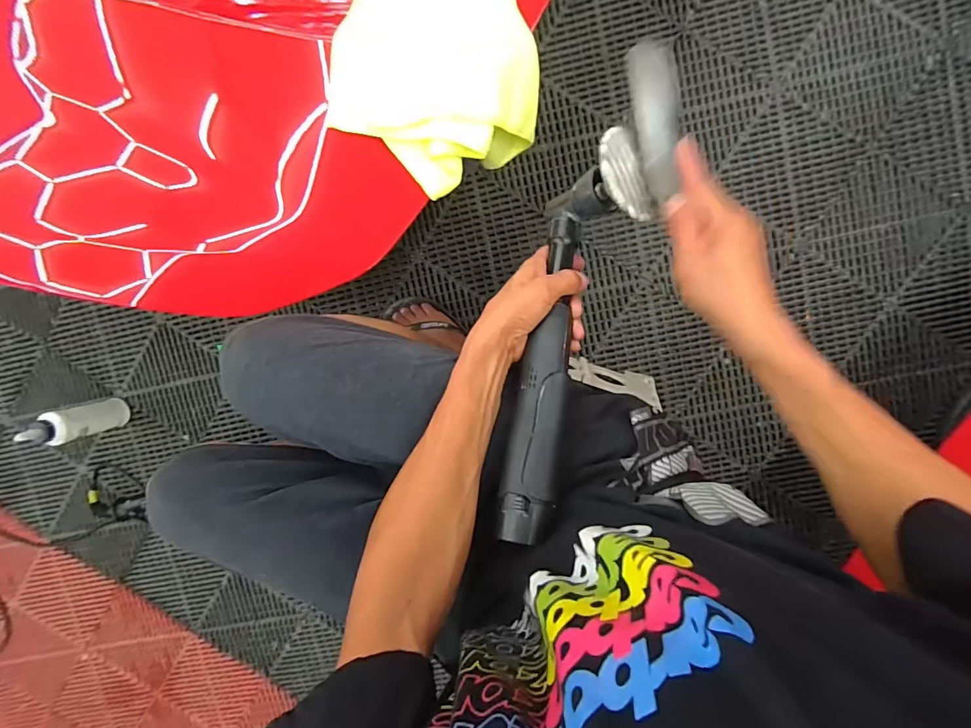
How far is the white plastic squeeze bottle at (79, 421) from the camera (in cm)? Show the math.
Edges: (12, 438), (131, 410)
Actual span: about 24.9 cm
Apparent span = sqrt((131 - 12)^2 + (438 - 410)^2) = 122 px
Focal length: about 460 px
Depth = focal length * actual span / apparent span = 460 * 24.9 / 122 = 93.9 cm
